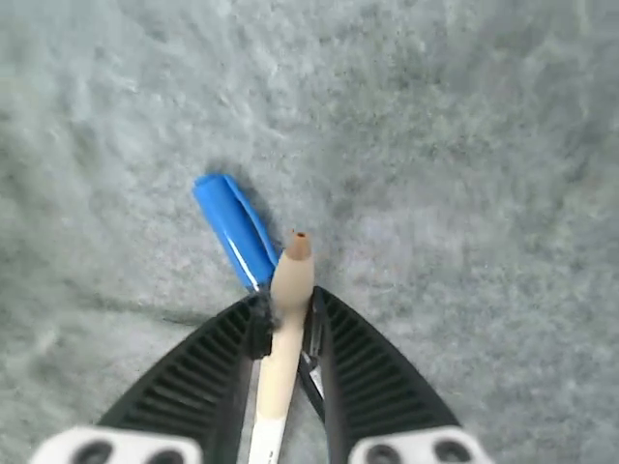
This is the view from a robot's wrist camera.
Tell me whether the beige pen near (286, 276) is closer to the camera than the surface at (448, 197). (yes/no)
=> Yes.
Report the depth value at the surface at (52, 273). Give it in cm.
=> Maybe 17.4 cm.
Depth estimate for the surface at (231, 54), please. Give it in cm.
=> About 14.2 cm from the camera.
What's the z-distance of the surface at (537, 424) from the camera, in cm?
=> Roughly 17.4 cm from the viewpoint.
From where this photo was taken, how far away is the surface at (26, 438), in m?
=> 0.203 m.
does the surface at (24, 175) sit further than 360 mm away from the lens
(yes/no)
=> No.
